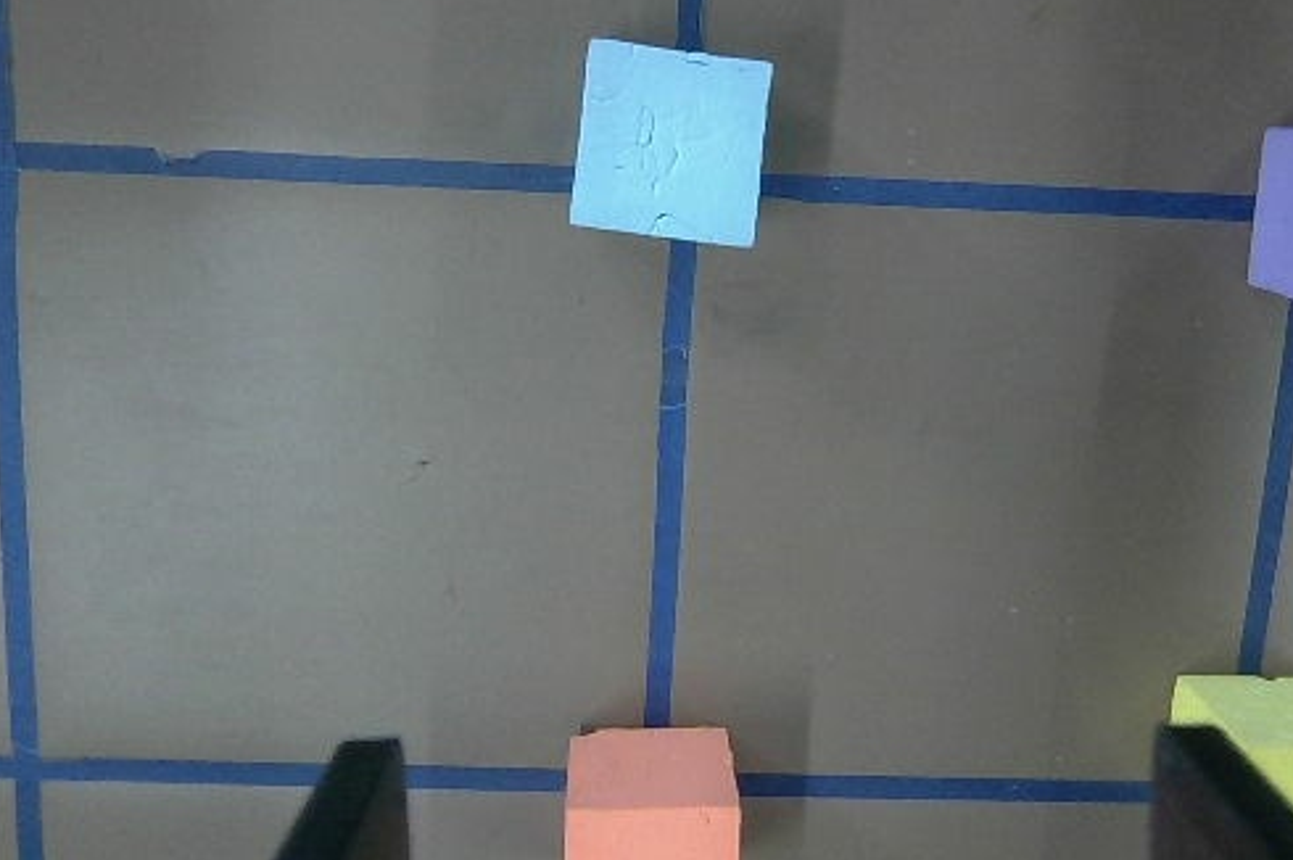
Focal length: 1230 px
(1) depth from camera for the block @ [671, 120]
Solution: 15.3 inches.
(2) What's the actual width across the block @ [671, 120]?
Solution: 2.3 inches.
